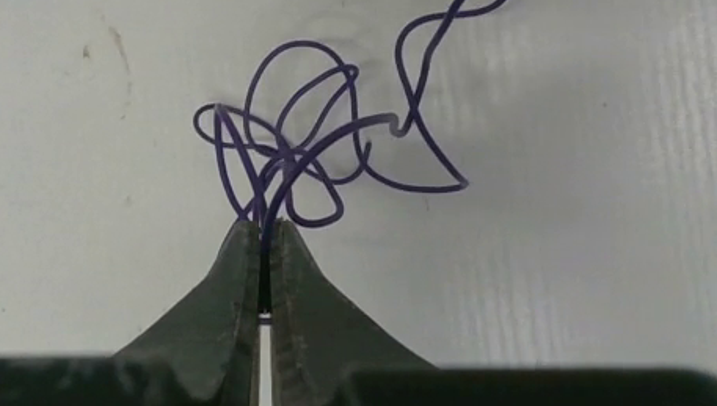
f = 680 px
nearer the camera? the point at (x=655, y=105) or the point at (x=360, y=212) the point at (x=655, y=105)
How far into the scene is the point at (x=316, y=163), counting from the camera (metres)? 0.231 m
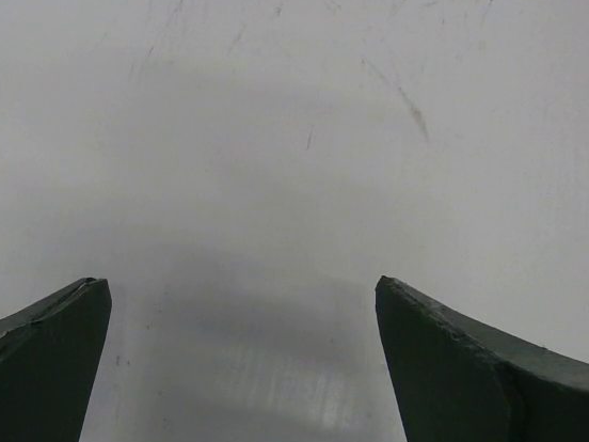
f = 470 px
nearer the camera? the point at (x=221, y=33) or the point at (x=316, y=305) the point at (x=316, y=305)
How far into the scene is the point at (x=524, y=189), counting from the camera (metres)? 0.195 m
